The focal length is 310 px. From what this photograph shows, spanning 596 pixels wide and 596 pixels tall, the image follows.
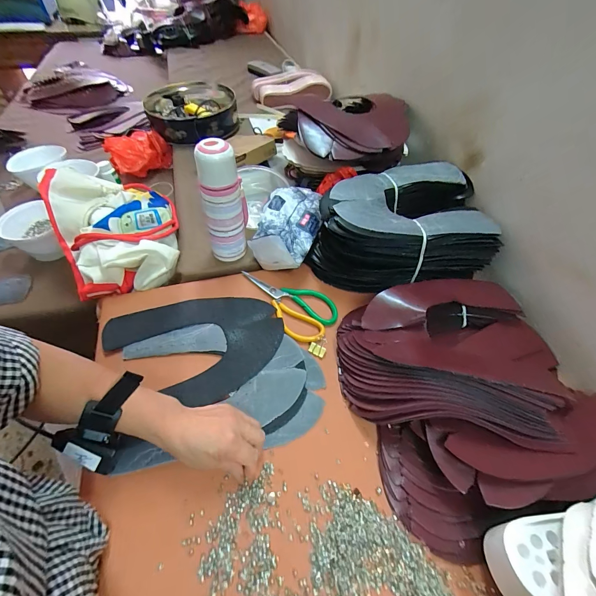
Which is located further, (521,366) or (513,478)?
(521,366)

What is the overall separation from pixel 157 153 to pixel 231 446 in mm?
839

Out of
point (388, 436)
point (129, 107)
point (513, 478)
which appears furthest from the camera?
point (129, 107)

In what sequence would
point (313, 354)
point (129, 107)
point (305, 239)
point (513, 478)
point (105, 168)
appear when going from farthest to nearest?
point (129, 107), point (105, 168), point (305, 239), point (313, 354), point (513, 478)

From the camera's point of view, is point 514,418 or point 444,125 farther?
point 444,125

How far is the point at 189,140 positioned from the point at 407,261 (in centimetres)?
66.0

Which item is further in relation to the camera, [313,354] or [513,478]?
[313,354]

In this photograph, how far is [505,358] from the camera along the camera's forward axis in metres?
0.47

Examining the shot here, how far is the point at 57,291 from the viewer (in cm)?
63.2

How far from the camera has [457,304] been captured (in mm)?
507

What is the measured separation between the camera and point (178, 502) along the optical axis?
0.37 m

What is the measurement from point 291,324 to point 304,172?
34.7cm

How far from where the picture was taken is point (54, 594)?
0.828 feet

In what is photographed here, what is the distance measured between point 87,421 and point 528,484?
48.4cm

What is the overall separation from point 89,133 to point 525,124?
114.8cm

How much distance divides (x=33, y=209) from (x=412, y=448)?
2.764 ft

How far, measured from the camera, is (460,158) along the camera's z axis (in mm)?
601

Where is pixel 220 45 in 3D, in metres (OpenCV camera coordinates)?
(-0.307, -1.002, 1.217)

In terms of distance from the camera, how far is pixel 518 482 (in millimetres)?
350

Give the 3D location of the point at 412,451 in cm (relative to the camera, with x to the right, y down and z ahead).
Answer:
(14.7, 19.6, 40.4)

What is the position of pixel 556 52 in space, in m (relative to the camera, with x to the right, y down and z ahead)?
(0.366, -0.349, 0.437)

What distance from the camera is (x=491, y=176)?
54.6cm

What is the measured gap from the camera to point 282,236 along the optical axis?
52.1 cm
